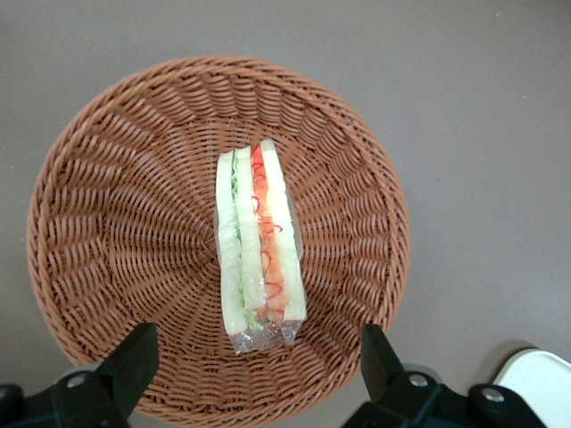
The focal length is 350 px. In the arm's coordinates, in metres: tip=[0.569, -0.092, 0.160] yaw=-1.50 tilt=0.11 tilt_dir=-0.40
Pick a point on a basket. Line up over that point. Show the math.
Basket: at (99, 178)
Going straight down, the gripper lands at: (263, 308)
Error right in the image: about -0.136 m
Error up in the image: about 0.079 m
Image right, in the arm's axes = (cos(yaw), sin(yaw)) = (cos(-1.50), sin(-1.50)) = (0.071, -0.997)
Image up, in the arm's axes = (-sin(yaw), cos(yaw)) = (0.997, 0.071)
Move = error right * image right + error up * image up = -0.136 * (0.071, -0.997) + 0.079 * (0.997, 0.071) = (0.069, 0.141) m
New position = tip + move = (0.569, -0.092) + (0.069, 0.141) = (0.638, 0.049) m
Length of the move = sqrt(0.069^2 + 0.141^2) = 0.157 m
Lined up already (within 0.02 m)? 0.157 >= 0.02, so no
